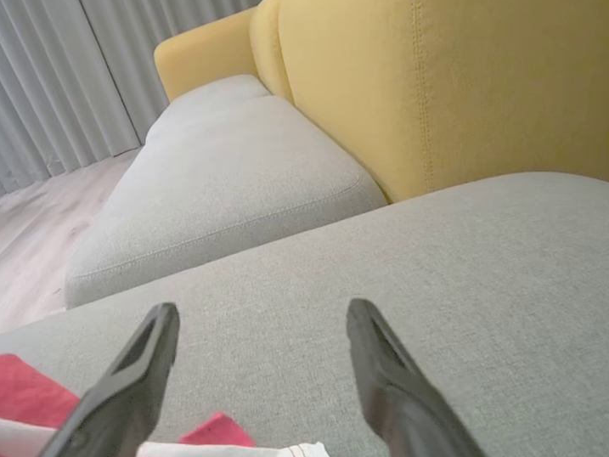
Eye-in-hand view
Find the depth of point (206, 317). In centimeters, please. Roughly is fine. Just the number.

35

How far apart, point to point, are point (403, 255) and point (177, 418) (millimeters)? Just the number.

230

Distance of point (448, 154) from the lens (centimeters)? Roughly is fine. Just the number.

60

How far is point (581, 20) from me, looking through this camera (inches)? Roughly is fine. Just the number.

22

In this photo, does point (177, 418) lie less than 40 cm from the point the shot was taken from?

Yes.

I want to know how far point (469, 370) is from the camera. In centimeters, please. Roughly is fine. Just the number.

25

